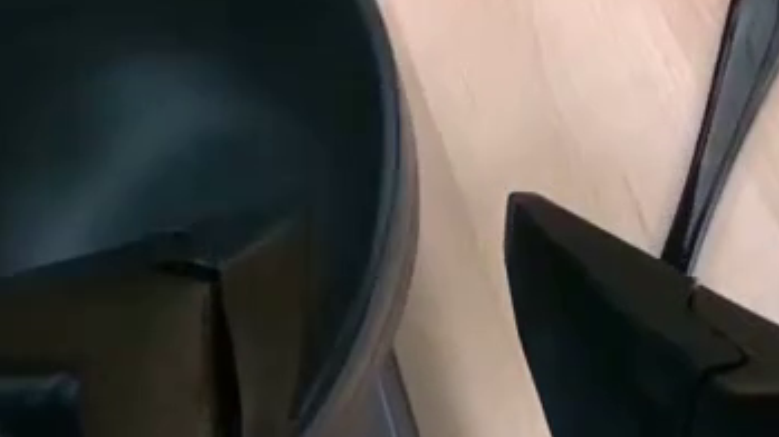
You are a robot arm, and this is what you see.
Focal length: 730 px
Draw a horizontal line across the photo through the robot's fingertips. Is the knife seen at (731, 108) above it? Yes.
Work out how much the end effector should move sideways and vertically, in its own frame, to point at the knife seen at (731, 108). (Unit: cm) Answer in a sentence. Go 11.5 cm right and 2.2 cm down.
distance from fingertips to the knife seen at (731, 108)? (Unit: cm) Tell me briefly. Approximately 16.9 cm.
